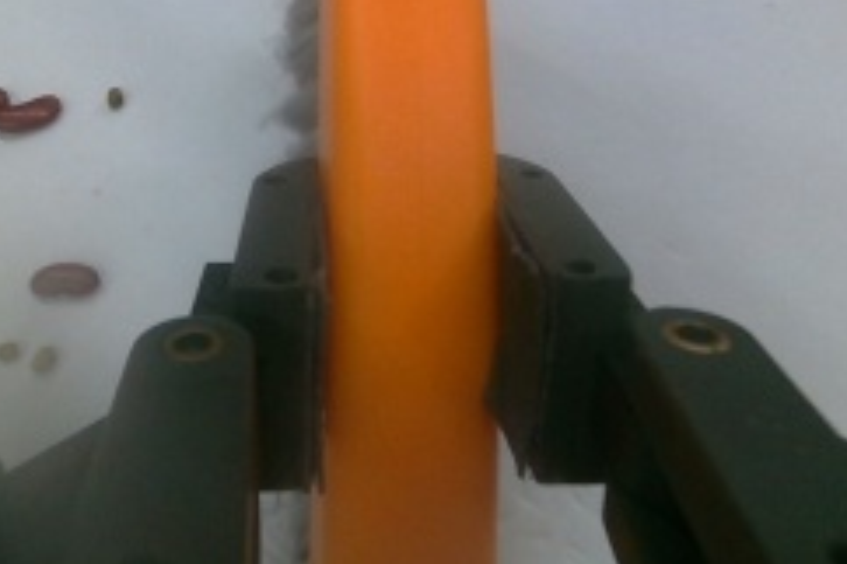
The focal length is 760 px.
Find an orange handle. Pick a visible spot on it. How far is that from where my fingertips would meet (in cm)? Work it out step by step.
Where the fingertips would meet: at (387, 232), depth: about 11.2 cm
Orange handle: at (404, 509), depth: about 8.7 cm
Forward = object depth - fingertip depth = 8.7 - 11.2 = -2.5 cm
Right of the fingertips: about 0.0 cm
Down from the fingertips: about 3.0 cm
Straight-line distance = sqrt(forward^2 + right^2 + down^2) = sqrt((-2.5)^2 + 0.0^2 + 3.0^2) = 3.9 cm
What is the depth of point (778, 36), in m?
0.222
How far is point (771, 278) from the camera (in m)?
0.184
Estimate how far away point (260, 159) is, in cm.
19.3
